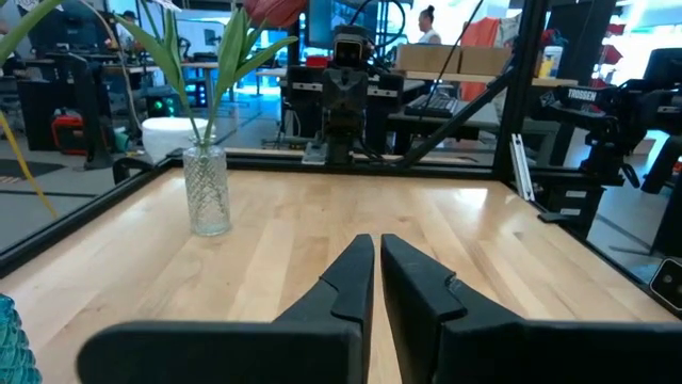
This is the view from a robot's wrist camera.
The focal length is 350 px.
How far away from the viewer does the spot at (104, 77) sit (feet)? ~11.7 feet
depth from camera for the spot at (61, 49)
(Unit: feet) ~11.2 feet
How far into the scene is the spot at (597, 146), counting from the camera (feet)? ~2.5 feet
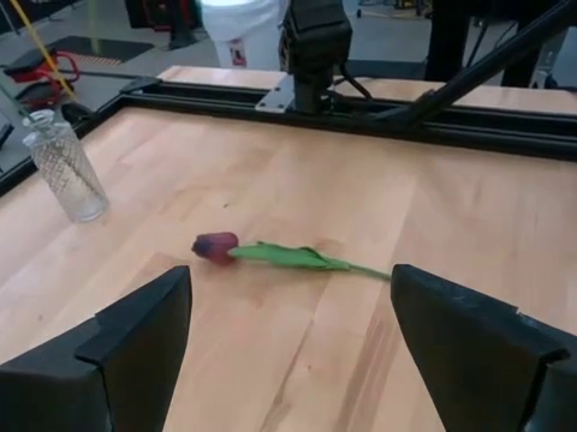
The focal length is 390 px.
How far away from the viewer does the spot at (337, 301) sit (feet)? ~1.2 feet
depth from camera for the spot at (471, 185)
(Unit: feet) ~1.5 feet
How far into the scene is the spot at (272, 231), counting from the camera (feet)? ~1.4 feet
